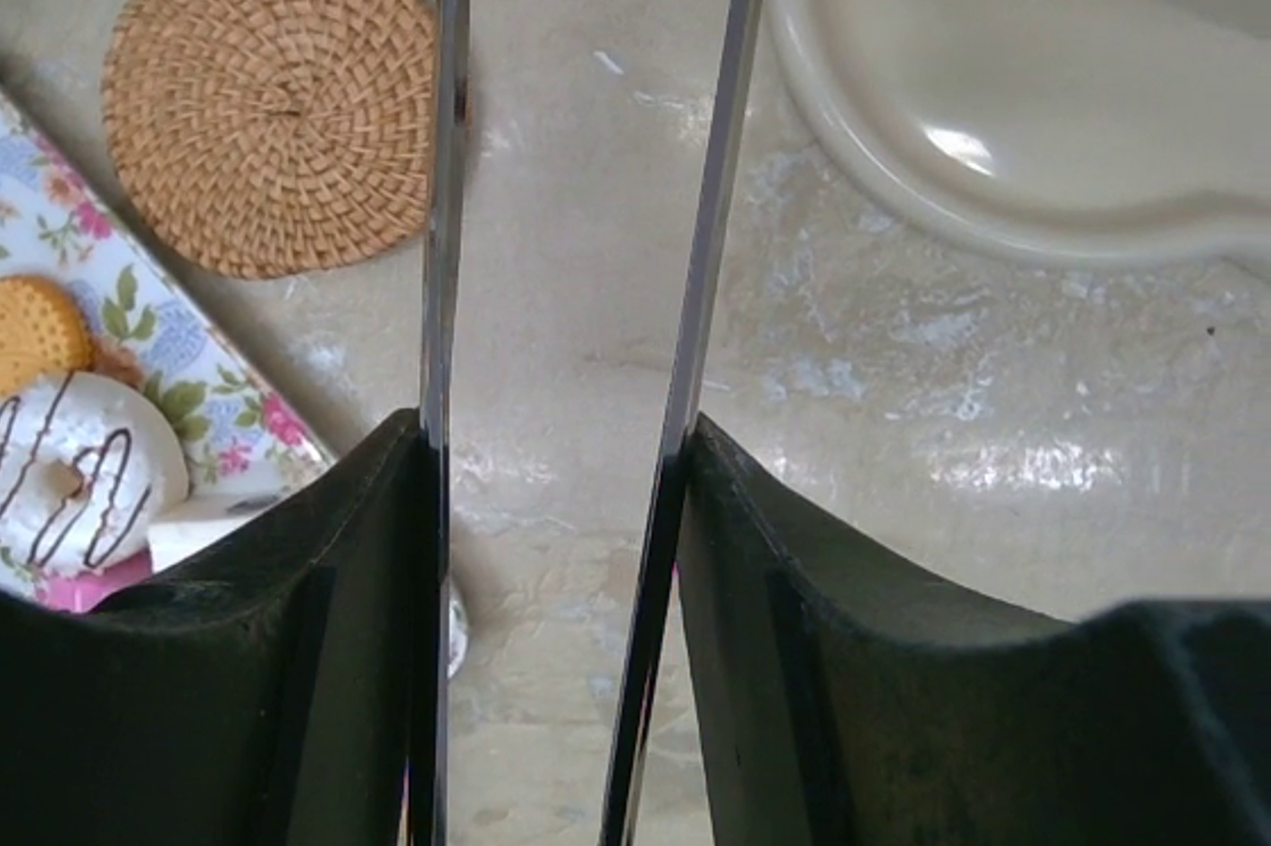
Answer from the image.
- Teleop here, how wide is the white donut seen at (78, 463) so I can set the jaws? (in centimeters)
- roughly 6.7 cm
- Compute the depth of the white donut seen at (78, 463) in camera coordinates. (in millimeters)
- roughly 286 mm
